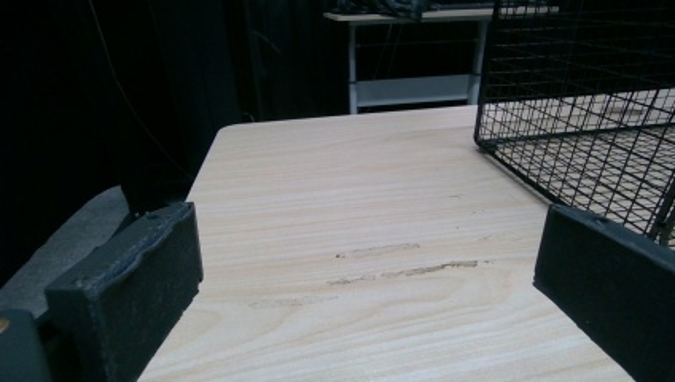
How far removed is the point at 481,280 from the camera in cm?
20.8

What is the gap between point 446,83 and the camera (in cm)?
169.1

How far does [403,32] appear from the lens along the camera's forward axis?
5.932 ft

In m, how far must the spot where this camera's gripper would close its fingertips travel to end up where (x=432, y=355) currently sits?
0.097

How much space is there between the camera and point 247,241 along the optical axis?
0.259 meters

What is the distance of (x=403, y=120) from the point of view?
1.609ft

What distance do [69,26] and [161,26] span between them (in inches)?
10.75

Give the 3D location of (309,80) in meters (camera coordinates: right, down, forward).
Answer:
(-0.143, -0.565, 1.757)

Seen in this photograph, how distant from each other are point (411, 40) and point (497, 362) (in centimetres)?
192.0

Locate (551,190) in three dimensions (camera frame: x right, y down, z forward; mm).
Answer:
(183, -1, 295)

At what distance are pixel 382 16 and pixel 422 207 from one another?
58.17 inches

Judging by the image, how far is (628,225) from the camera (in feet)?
0.808

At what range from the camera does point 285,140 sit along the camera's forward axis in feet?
1.459

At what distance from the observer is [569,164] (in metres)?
0.293

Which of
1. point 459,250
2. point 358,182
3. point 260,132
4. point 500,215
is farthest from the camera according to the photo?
point 260,132

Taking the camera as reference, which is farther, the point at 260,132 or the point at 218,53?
the point at 218,53

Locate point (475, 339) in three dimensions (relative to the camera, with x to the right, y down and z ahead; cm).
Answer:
(6.9, 7.5, 17.3)

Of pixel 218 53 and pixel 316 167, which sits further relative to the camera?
pixel 218 53

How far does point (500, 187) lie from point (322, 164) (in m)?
0.176

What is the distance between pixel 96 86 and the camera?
3.783 ft

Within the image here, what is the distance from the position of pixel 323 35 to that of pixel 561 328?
5.731ft

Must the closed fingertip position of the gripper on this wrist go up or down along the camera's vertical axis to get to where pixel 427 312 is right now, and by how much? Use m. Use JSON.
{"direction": "down", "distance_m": 0.059}

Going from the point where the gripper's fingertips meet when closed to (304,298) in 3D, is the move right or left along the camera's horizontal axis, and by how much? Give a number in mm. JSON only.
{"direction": "left", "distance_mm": 29}

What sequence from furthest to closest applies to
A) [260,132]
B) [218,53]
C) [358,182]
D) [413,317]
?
[218,53] → [260,132] → [358,182] → [413,317]

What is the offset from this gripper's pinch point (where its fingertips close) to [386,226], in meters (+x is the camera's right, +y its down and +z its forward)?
(0.027, 0.020, 0.150)

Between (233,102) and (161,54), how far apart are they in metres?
0.303

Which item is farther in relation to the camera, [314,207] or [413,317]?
[314,207]
